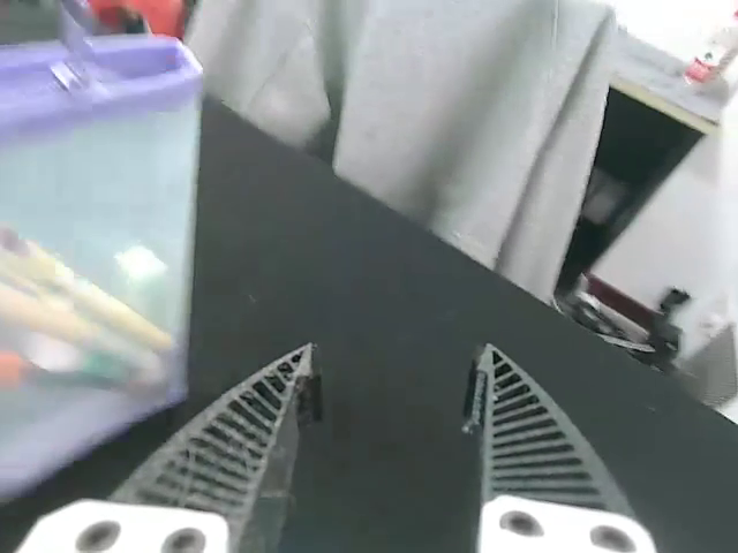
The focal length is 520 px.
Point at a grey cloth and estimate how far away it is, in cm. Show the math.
Position in the image: (457, 108)
Edges: (200, 59), (592, 157)
Span in pixels = sqrt((592 - 200)**2 + (157 - 59)**2) = 404 px
Actual span ~ 50.7 cm
Distance = focal length * actual span / span in pixels = 520 * 50.7 / 404 = 65.3 cm
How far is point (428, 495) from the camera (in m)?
0.341
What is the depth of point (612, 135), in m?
1.588
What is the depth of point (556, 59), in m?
0.595
